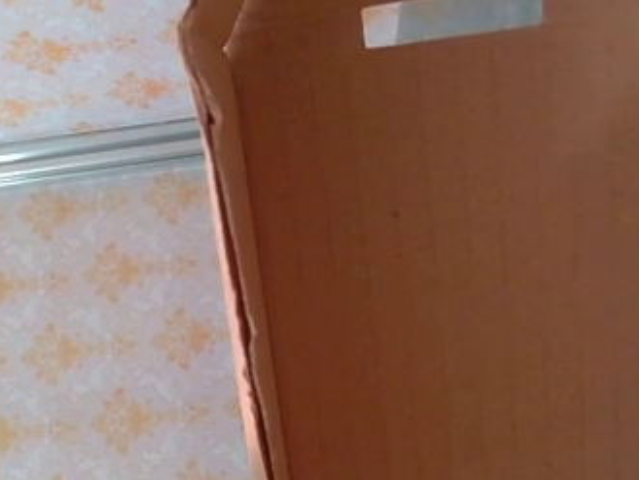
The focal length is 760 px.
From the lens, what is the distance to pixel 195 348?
27.35 inches

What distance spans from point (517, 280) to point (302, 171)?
0.031 m

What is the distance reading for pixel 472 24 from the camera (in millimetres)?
94

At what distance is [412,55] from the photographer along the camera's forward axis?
0.094 m

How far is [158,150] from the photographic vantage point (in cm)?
73.9

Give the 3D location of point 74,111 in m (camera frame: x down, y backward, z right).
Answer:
(-0.116, -0.700, -0.223)

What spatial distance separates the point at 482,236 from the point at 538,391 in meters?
0.023

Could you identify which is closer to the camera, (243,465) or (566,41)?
(566,41)

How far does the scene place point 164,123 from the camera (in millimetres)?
738

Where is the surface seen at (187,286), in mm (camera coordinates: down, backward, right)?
(45, -715, -125)

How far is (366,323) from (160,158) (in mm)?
667

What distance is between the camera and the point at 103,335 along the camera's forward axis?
0.701 meters

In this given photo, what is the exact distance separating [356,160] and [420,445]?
0.130 ft

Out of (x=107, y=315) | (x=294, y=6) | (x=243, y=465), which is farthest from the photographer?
(x=107, y=315)

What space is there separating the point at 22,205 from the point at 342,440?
0.711 m

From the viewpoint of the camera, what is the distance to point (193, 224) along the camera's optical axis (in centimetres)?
73.5

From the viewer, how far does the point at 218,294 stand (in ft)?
2.336

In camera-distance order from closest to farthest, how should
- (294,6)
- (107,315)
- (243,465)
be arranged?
(294,6)
(243,465)
(107,315)

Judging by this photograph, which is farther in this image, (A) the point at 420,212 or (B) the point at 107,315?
(B) the point at 107,315

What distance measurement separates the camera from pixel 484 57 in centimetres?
9.5

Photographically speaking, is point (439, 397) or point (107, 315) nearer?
point (439, 397)

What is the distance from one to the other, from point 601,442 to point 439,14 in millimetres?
61

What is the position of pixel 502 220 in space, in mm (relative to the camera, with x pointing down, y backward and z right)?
(-2, -98, 23)
